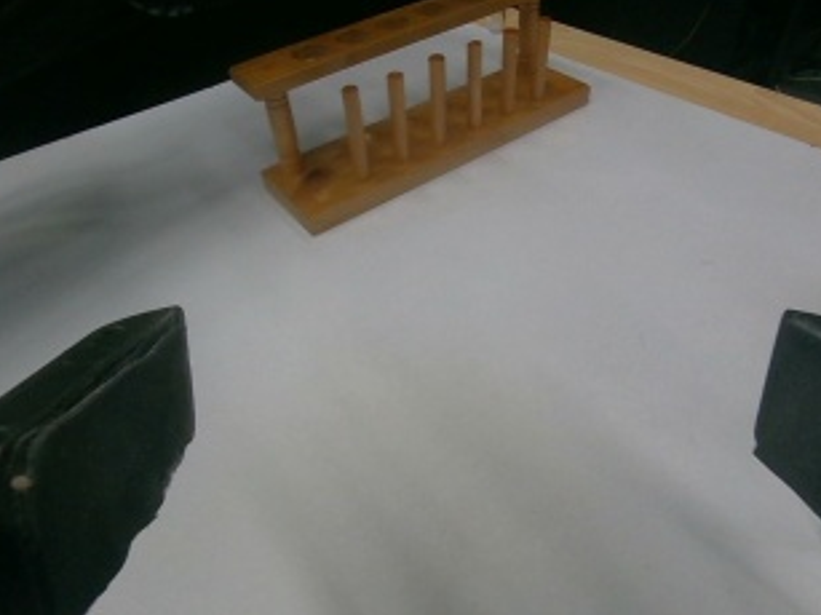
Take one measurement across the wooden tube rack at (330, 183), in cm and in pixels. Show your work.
Physical size ≈ 10.4 cm
Edge pixels: (391, 11), (446, 170)
Size in the image = sqrt((446 - 391)^2 + (170 - 11)^2) = 168 px
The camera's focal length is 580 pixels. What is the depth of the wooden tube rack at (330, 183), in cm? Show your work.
Distance = focal length * physical size / size in the image = 580 * 10.4 / 168 = 35.9 cm
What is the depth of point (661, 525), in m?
0.213
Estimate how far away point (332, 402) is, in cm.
26.4
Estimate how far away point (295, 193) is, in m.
0.359
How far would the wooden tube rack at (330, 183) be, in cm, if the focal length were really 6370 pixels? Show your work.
Distance = focal length * physical size / size in the image = 6370 * 10.4 / 168 = 394.3 cm
